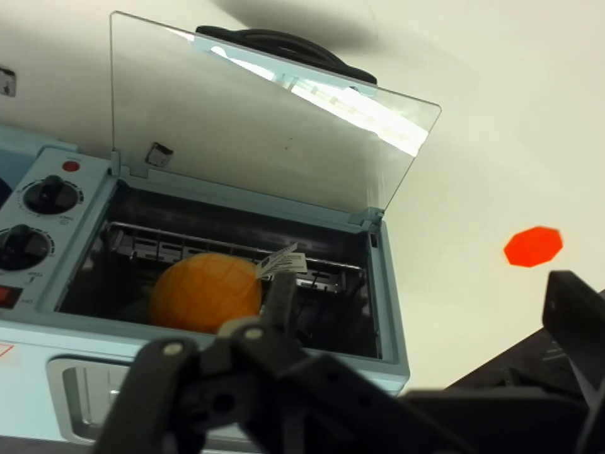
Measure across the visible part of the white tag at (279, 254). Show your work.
Physical size ≈ 4.4 cm
Edge pixels: (255, 273), (296, 243)
Size in the image = √((296 − 255)² + (273 − 243)²) = 51 px
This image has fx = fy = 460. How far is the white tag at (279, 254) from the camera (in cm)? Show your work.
Depth = focal length × physical size / size in the image = 460 × 4.4 / 51 = 39.7 cm
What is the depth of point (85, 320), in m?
0.30
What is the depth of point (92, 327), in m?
0.30
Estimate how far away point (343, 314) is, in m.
0.46
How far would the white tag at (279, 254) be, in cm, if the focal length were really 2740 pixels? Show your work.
Depth = focal length × physical size / size in the image = 2740 × 4.4 / 51 = 236.4 cm
